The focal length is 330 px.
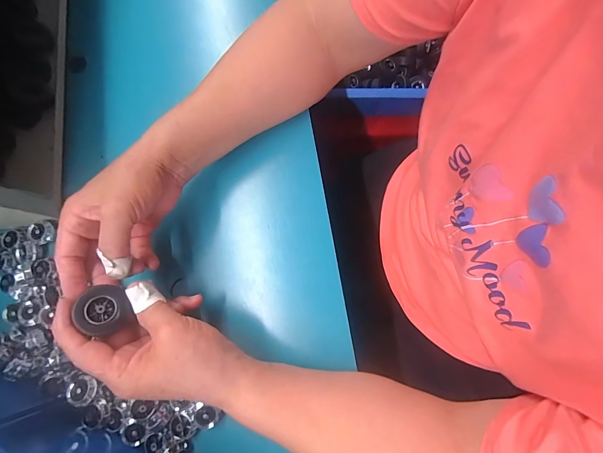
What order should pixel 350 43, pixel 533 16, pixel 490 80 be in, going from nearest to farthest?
pixel 533 16, pixel 490 80, pixel 350 43

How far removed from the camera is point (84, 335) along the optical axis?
0.241 m

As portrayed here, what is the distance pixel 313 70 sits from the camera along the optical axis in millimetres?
302

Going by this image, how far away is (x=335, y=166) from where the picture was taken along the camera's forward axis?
691 millimetres

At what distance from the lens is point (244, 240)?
0.329m

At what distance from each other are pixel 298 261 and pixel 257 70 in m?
0.182

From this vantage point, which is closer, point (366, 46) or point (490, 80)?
point (490, 80)

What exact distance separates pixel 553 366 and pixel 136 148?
336 mm

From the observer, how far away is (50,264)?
35.3 cm

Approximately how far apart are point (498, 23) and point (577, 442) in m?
0.241

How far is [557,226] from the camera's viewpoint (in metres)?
0.179

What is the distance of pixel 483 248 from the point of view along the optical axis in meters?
0.241

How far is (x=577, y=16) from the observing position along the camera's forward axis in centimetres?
15.9

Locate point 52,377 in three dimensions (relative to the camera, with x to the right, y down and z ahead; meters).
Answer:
(-0.236, 0.143, 0.315)

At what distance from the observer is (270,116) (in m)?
0.317

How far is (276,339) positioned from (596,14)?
301 mm

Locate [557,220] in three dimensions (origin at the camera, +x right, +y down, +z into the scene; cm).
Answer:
(14.0, -0.4, 17.8)

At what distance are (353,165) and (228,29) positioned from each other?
377mm

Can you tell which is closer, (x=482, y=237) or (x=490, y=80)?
(x=490, y=80)

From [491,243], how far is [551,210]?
6.1cm

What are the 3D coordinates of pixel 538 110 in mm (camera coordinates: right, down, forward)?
(135, -66, 184)

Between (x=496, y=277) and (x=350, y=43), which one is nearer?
(x=496, y=277)

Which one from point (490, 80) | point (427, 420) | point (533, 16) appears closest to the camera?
point (533, 16)
